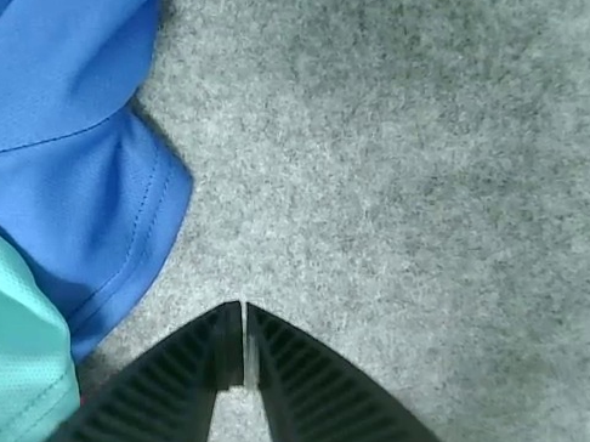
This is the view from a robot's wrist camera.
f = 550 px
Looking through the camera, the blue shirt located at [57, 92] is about 15.3 centimetres away.
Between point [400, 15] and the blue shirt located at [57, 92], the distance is 11.4 centimetres.
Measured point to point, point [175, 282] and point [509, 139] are 13.7 centimetres apart.
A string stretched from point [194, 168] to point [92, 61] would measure 5.8 centimetres.
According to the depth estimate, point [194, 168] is 20.2 centimetres from the camera.
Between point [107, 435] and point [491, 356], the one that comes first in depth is point [107, 435].
